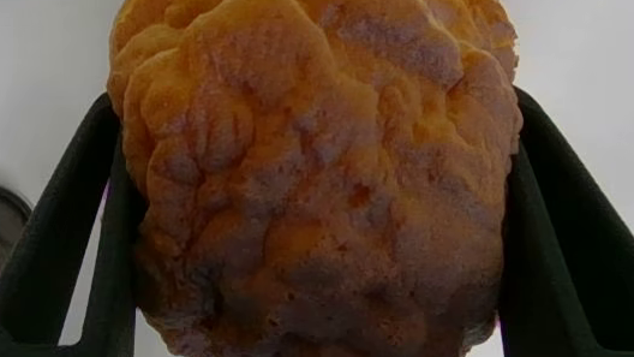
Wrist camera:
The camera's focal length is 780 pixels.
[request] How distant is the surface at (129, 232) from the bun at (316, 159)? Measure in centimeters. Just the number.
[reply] 2.7
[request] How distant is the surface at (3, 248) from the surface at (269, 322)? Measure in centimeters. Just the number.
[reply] 13.4
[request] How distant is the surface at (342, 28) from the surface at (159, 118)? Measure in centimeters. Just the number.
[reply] 2.6
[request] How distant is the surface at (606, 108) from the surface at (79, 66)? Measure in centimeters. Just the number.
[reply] 15.5
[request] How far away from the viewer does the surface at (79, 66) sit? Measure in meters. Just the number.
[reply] 0.221
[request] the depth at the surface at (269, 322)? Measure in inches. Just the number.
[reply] 3.9
